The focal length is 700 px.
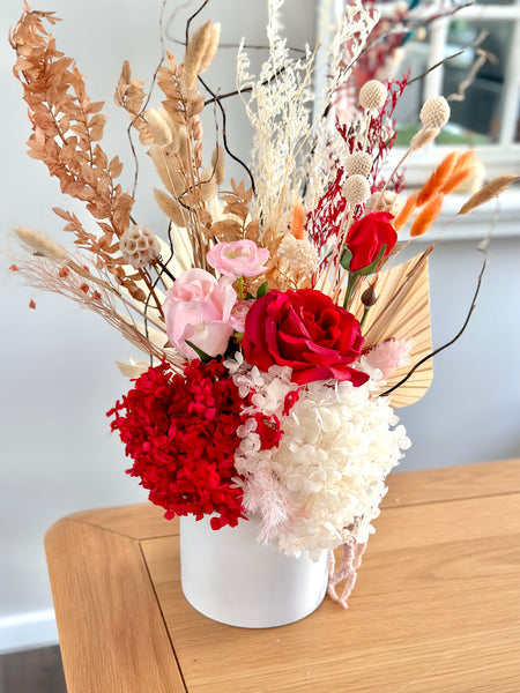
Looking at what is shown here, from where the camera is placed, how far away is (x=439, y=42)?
1.54 meters

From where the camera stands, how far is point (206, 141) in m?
1.21

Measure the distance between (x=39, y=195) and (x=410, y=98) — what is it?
2.80ft

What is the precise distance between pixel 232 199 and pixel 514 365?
124 centimetres

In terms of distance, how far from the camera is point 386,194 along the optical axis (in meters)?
0.71

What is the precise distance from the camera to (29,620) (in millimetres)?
1468

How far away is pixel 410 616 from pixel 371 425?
0.28m

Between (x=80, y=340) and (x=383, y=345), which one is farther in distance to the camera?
(x=80, y=340)

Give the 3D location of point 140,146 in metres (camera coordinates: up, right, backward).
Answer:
(0.34, -0.20, -1.20)

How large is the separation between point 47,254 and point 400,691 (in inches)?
21.7

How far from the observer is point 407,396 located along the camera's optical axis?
0.85m

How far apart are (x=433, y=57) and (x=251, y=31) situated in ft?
1.77

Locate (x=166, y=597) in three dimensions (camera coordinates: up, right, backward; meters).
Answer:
(-0.30, -0.11, -0.83)

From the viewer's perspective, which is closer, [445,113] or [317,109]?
[445,113]

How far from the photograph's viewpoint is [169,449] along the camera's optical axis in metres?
0.65

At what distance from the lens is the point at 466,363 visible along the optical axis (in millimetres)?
1662

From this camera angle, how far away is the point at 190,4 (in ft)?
3.77

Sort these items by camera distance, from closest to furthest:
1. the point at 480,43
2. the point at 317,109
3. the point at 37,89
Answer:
the point at 37,89 → the point at 317,109 → the point at 480,43

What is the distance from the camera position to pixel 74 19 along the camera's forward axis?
113 cm

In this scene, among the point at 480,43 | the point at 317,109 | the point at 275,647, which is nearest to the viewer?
the point at 275,647

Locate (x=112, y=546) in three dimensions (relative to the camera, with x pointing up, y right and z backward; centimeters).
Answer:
(-26, -19, -93)

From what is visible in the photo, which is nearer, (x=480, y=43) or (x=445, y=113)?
(x=445, y=113)

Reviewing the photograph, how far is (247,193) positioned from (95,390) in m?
0.79
